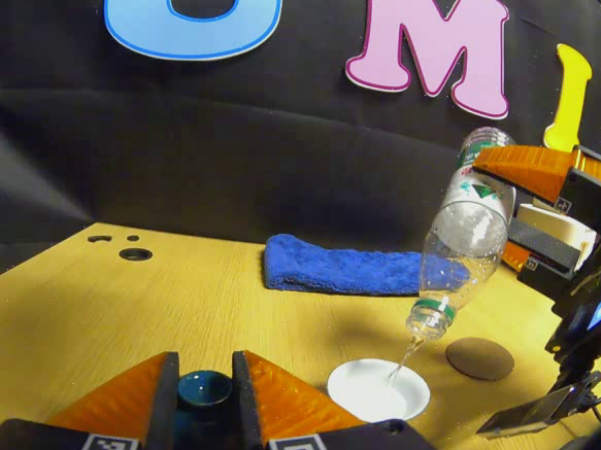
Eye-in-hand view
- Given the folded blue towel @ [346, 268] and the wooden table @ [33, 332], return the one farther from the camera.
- The folded blue towel.
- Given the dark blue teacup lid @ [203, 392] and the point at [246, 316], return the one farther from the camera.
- The point at [246, 316].
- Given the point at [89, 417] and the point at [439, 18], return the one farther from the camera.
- The point at [439, 18].
